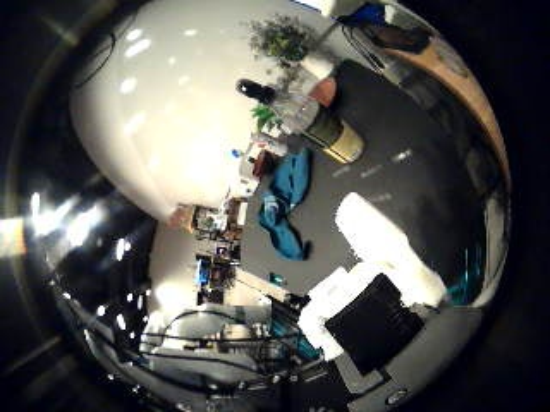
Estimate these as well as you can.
the spot at pixel (308, 251)/the spot at pixel (382, 193) closer to camera - the spot at pixel (382, 193)
the spot at pixel (361, 143) distance from lens - 0.242 m
the spot at pixel (378, 186) camera range - 0.206 m
sensor-to-spot at pixel (315, 184) distance - 0.394 m
3D distance between the spot at pixel (298, 194) and the spot at pixel (315, 184) - 0.071 m
